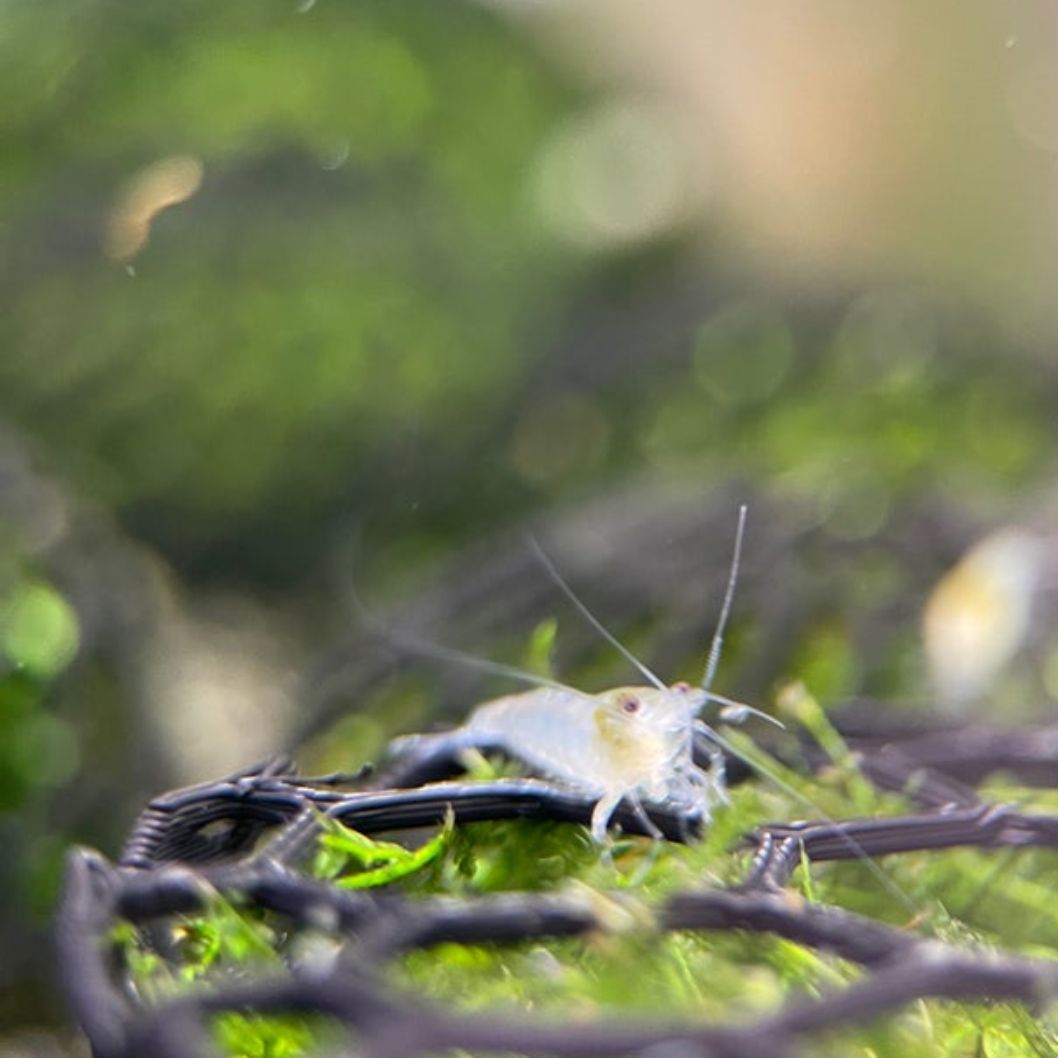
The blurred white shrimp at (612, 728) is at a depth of 0.075m.
